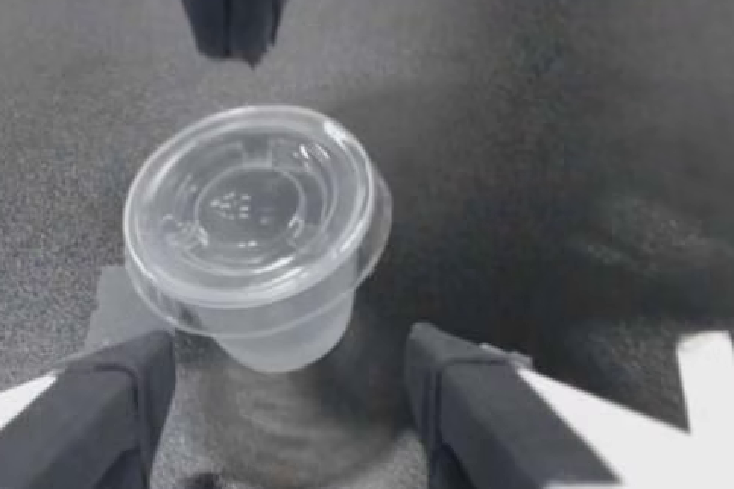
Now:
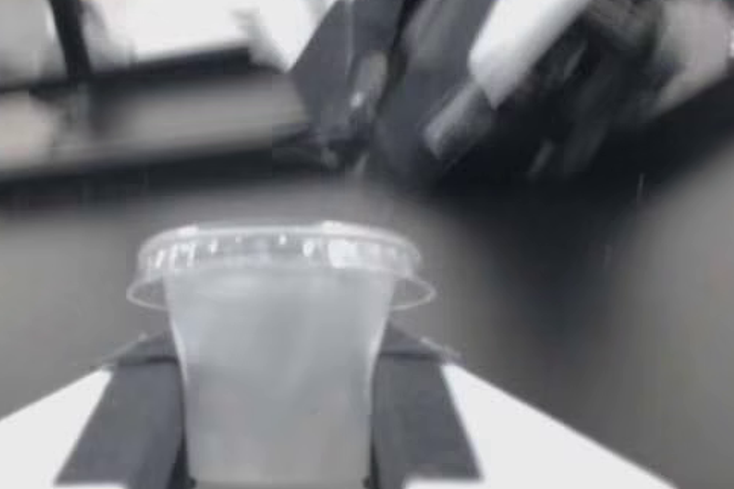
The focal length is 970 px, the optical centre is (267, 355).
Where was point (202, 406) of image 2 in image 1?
moved
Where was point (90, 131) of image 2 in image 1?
out of view
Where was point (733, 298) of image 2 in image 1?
out of view
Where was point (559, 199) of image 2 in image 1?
out of view
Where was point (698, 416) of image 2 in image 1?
out of view
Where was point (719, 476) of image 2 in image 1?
out of view
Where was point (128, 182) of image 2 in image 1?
out of view
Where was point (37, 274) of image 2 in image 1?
out of view
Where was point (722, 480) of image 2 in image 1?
out of view
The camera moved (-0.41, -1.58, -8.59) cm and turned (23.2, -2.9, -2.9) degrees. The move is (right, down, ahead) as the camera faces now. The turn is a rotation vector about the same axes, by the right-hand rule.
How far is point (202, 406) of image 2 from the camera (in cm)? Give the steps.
Match in image 1: it moved, so can't triangulate
Depth by eye ≈ 10.0 cm
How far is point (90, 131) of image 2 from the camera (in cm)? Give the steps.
Match in image 1: out of view, so can't triangulate
Depth by eye ≈ 67.8 cm
